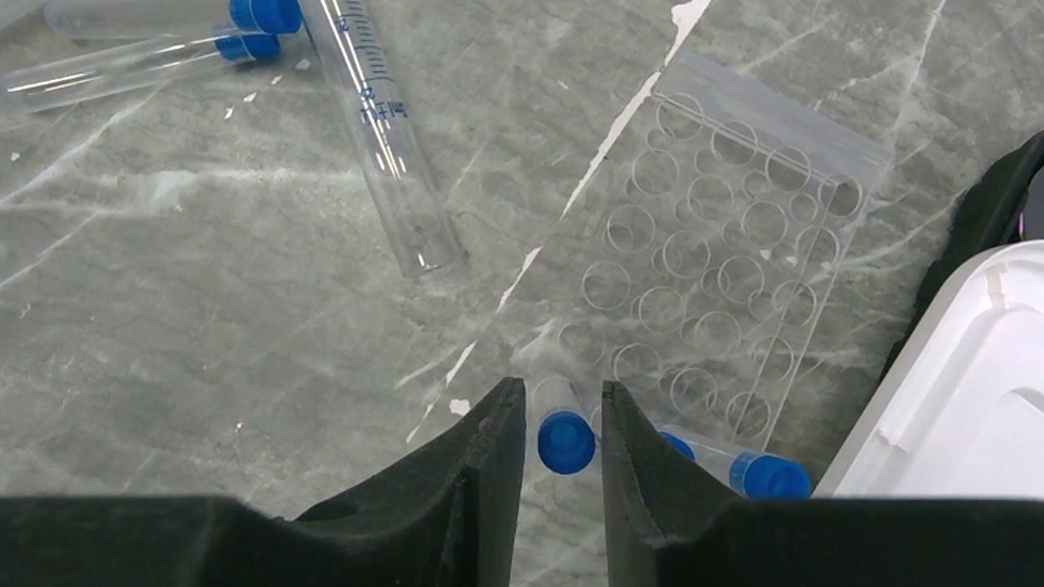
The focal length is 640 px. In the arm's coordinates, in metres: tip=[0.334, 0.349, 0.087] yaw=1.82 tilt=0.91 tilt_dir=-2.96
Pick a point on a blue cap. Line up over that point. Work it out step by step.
Blue cap: at (567, 438)
Where the gripper would land: (551, 375)
Offset right in the image: about 0.002 m
Offset up in the image: about -0.009 m
Image right, in the arm's axes = (cos(yaw), sin(yaw)) = (cos(1.82), sin(1.82)) = (-0.247, 0.969)
Image up, in the arm's axes = (-sin(yaw), cos(yaw)) = (-0.969, -0.247)
Move = offset right * image right + offset up * image up = 0.002 * (-0.247, 0.969) + (-0.009) * (-0.969, -0.247) = (0.008, 0.004) m
New position = tip + move = (0.334, 0.349) + (0.008, 0.004) = (0.342, 0.353) m
Distance to move = sqrt(0.008^2 + 0.004^2) = 0.009 m
Lined up before moving (within 0.02 m)? 0.009 < 0.02, so yes
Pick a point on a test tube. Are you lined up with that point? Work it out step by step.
Test tube: at (206, 12)
Where the gripper would land: (551, 375)
Offset right in the image: about -0.114 m
Offset up in the image: about 0.121 m
Image right, in the arm's axes = (cos(yaw), sin(yaw)) = (cos(1.82), sin(1.82)) = (-0.247, 0.969)
Image up, in the arm's axes = (-sin(yaw), cos(yaw)) = (-0.969, -0.247)
Move = offset right * image right + offset up * image up = -0.114 * (-0.247, 0.969) + 0.121 * (-0.969, -0.247) = (-0.089, -0.140) m
New position = tip + move = (0.334, 0.349) + (-0.089, -0.140) = (0.245, 0.209) m
Distance to move = sqrt((-0.089)^2 + (-0.140)^2) = 0.166 m
Lined up (within 0.02 m)? 0.166 >= 0.02, so no
